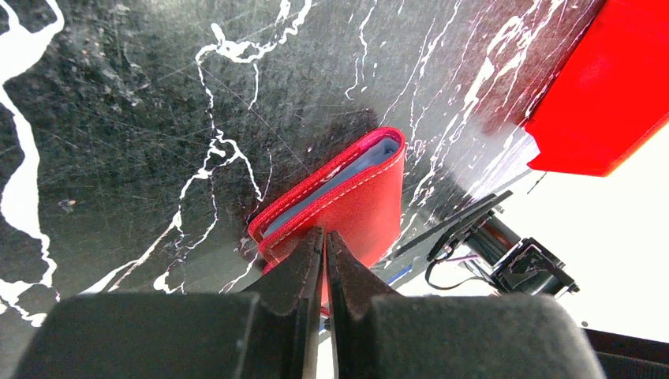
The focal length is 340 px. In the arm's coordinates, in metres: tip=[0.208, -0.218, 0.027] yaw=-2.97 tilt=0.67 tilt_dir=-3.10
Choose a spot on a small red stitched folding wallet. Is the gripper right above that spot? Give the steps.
Small red stitched folding wallet: pixel (345, 200)
Going straight down, the gripper lands at: (302, 210)
Gap right in the picture ≈ 0.011 m
Gap up in the picture ≈ 0.016 m
Picture right, in the arm's axes = (cos(yaw), sin(yaw)) = (cos(-2.97), sin(-2.97)) = (-0.985, -0.171)
Picture up, in the arm's axes = (-sin(yaw), cos(yaw)) = (0.171, -0.985)
Move = gap right × picture right + gap up × picture up = 0.011 × (-0.985, -0.171) + 0.016 × (0.171, -0.985) = (-0.008, -0.018) m
New position = tip + move = (0.208, -0.218) + (-0.008, -0.018) = (0.200, -0.236) m
Distance to move = √((-0.008)² + (-0.018)²) = 0.01970 m
Lined up (within 0.02 m)? 0.01970 < 0.02, so yes
